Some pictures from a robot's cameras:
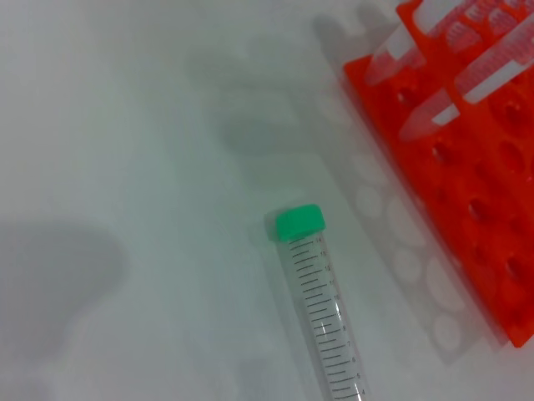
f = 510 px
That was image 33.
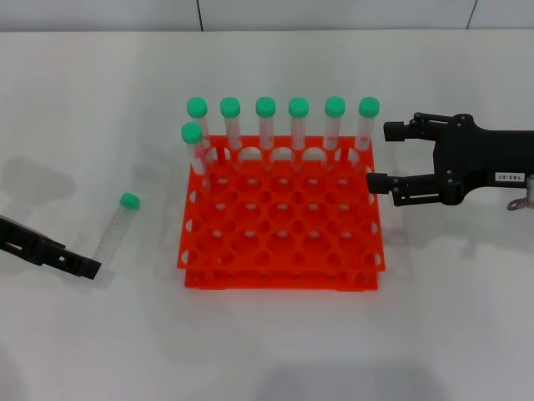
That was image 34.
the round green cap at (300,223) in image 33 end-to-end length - 0.8 inches
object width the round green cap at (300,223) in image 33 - 0.5 inches
